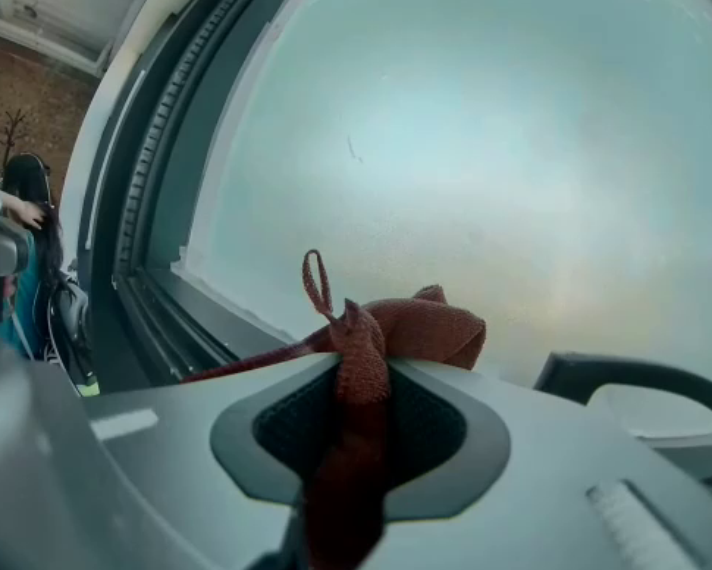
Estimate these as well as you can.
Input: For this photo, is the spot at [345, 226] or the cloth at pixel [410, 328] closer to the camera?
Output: the cloth at pixel [410, 328]
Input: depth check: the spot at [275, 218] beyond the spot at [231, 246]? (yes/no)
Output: no
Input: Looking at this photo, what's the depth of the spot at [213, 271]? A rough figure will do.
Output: 0.23 m
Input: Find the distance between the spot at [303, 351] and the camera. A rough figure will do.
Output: 0.11 m
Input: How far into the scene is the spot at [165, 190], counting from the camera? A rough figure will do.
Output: 0.21 m
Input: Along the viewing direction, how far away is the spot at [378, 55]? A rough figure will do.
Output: 0.13 m
